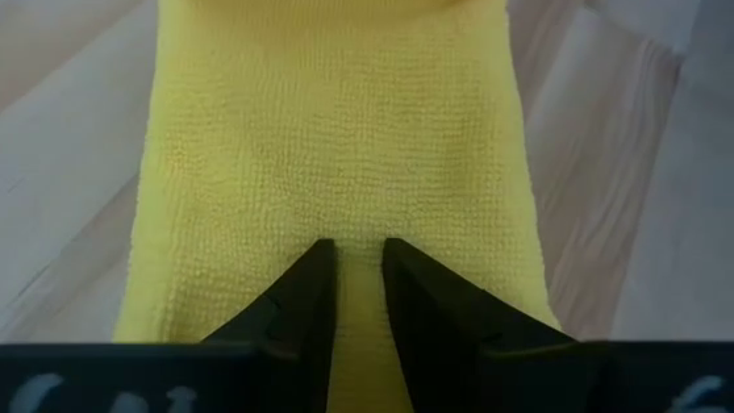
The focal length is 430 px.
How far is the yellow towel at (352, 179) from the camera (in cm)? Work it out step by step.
Real span ≈ 10.5 cm
Endpoints: (141, 179), (528, 179)
Span in pixels = 528 - 141 = 387 px
Distance from the camera = focal length × real span / span in pixels = 430 × 10.5 / 387 = 11.7 cm
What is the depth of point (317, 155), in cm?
11.8
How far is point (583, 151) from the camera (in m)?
0.130
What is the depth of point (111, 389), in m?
0.036
